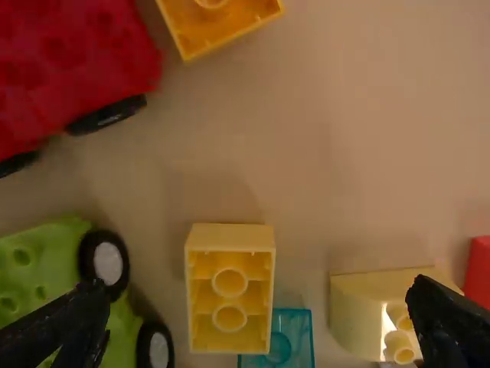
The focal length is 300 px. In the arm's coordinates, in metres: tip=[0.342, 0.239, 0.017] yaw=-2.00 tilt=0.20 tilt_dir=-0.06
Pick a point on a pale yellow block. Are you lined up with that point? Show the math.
Pale yellow block: pixel (375, 314)
Spot straight below the gripper: (256, 267)
Error right in the image ≈ 0.049 m
Error up in the image ≈ -0.026 m
Image right, in the arm's axes = (cos(yaw), sin(yaw)) = (cos(-2.00), sin(-2.00)) = (-0.416, -0.909)
Image up, in the arm's axes = (-sin(yaw), cos(yaw)) = (0.909, -0.416)
Move = error right × image right + error up × image up = 0.049 × (-0.416, -0.909) + (-0.026) × (0.909, -0.416) = (-0.044, -0.034) m
New position = tip + move = (0.342, 0.239) + (-0.044, -0.034) = (0.298, 0.205) m
Distance to move = √((-0.044)² + (-0.034)²) = 0.056 m
Lined up (within 0.02 m)? 0.056 ≥ 0.02, so no
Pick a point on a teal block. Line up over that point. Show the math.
Teal block: pixel (295, 337)
Spot straight below the gripper: (256, 267)
Error right in the image ≈ 0.016 m
Error up in the image ≈ -0.040 m
Image right, in the arm's axes = (cos(yaw), sin(yaw)) = (cos(-2.00), sin(-2.00)) = (-0.416, -0.909)
Image up, in the arm's axes = (-sin(yaw), cos(yaw)) = (0.909, -0.416)
Move = error right × image right + error up × image up = 0.016 × (-0.416, -0.909) + (-0.040) × (0.909, -0.416) = (-0.043, 0.002) m
New position = tip + move = (0.342, 0.239) + (-0.043, 0.002) = (0.299, 0.241) m
Distance to move = √((-0.043)² + 0.002²) = 0.043 m
Lined up to begin with (within 0.02 m)? 0.043 ≥ 0.02, so no
